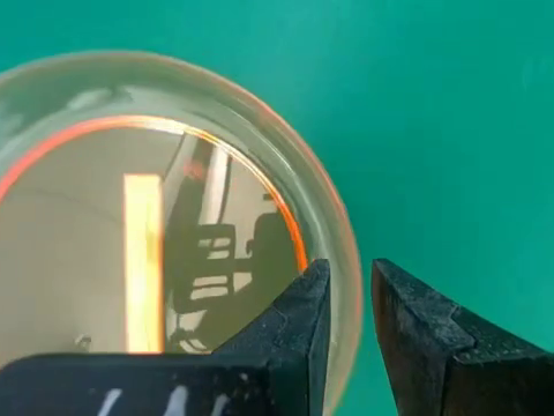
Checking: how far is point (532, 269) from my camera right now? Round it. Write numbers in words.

Six inches.

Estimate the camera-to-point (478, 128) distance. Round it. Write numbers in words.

Five inches.

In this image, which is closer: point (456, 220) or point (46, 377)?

Point (46, 377).

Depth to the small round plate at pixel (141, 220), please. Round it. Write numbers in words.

Six inches.

